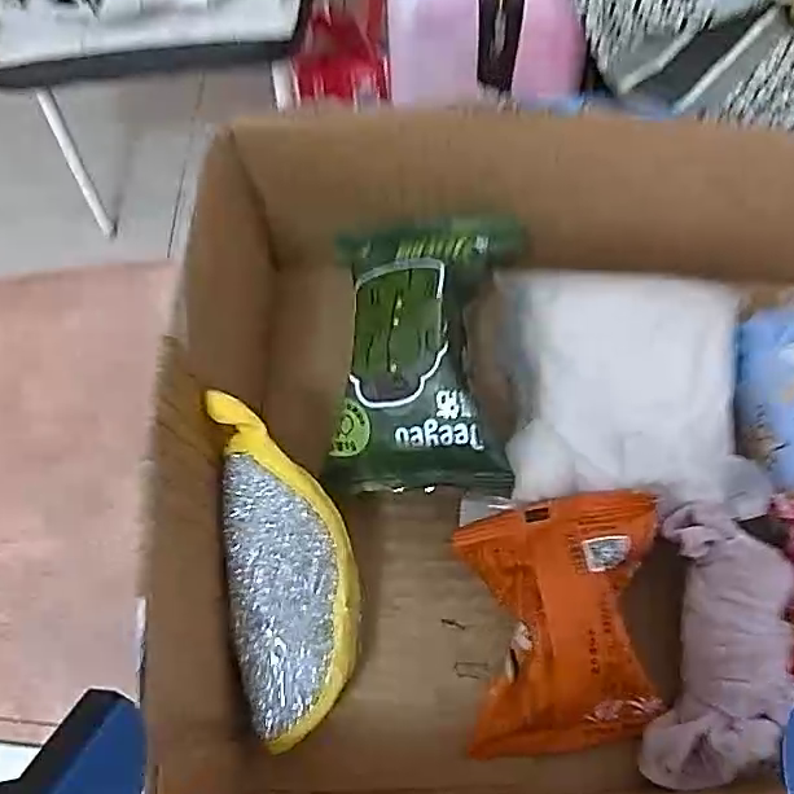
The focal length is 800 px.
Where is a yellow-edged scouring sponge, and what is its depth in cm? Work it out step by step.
Pixel: (285, 577)
Edge pixels: (225, 573), (355, 558)
Size in the image = √((355 - 225)² + (573 - 558)²) = 131 px
True size ≈ 4.8 cm
Distance = focal length · true size / size in the image = 800 · 4.8 / 131 = 29.3 cm
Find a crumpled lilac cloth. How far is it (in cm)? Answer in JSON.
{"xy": [729, 648], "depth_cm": 28.1}
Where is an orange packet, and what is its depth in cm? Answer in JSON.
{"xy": [561, 622], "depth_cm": 27.4}
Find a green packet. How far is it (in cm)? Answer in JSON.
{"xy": [419, 363], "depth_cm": 29.6}
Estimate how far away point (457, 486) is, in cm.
29.9
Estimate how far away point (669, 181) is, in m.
0.30
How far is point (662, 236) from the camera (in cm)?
34.1
